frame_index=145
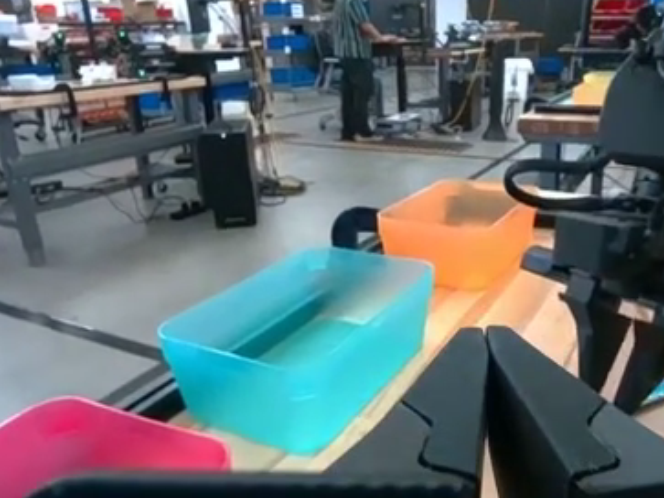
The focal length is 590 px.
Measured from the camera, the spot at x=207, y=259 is 3.35 meters away.
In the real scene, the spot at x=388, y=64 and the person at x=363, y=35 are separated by 0.46 meters, point to point.
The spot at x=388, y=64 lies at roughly 5.44 meters from the camera.
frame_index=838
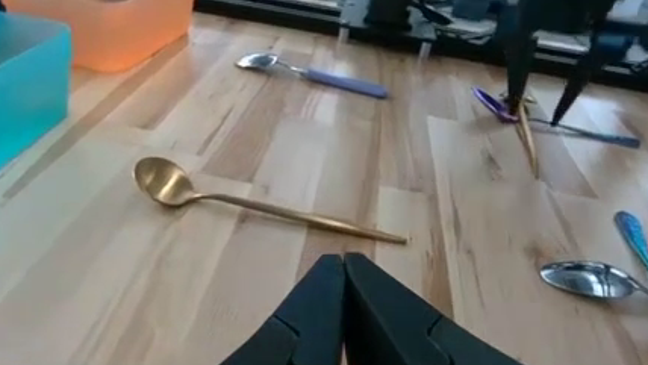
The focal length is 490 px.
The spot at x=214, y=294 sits 0.25 meters from the camera.
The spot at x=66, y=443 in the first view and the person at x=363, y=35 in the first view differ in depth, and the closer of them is the spot at x=66, y=443 in the first view.
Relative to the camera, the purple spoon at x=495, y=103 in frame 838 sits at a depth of 0.52 meters.
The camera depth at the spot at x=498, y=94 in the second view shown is 0.57 meters.
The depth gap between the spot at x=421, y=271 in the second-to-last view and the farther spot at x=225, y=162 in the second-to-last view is 3.28 meters.
